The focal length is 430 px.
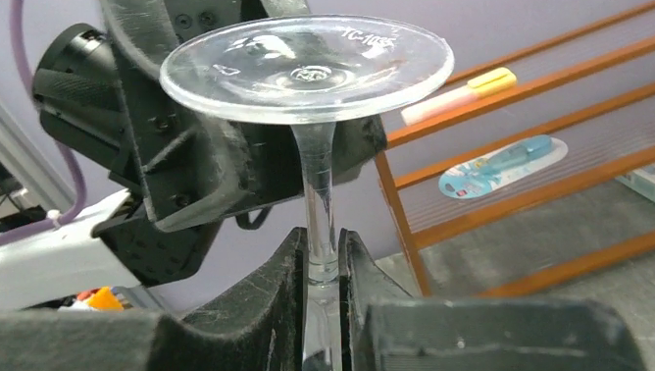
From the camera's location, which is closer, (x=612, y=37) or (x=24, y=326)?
(x=24, y=326)

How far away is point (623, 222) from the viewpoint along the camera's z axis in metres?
0.582

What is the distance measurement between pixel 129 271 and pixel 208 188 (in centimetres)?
19.0

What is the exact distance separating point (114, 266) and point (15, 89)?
1.302 feet

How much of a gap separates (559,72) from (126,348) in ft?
1.503

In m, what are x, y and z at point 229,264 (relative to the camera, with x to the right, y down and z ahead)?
(-0.167, 0.136, 0.737)

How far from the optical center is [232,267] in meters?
0.741

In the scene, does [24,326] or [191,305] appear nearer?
[24,326]

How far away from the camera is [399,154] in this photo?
24.64 inches

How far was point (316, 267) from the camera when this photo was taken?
0.132 metres

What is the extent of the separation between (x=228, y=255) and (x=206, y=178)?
597 mm

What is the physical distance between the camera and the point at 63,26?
0.520m

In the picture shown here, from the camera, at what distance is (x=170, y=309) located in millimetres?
725

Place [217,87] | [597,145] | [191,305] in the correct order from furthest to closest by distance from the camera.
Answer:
[191,305], [597,145], [217,87]

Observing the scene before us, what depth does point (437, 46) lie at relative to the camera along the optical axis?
0.114 meters

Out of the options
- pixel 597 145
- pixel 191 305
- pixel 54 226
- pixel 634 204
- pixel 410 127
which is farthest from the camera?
pixel 191 305

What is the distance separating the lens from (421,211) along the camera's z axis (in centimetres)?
52.8

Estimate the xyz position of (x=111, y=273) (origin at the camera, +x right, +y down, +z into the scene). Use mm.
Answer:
(-157, 64, 314)

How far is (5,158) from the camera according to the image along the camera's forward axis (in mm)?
568

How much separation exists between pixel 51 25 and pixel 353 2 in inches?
14.39

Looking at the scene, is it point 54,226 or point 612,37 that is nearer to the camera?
point 54,226

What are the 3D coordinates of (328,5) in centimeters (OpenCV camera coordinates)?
(0.2, -22.5, 53.1)

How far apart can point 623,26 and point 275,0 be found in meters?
0.445
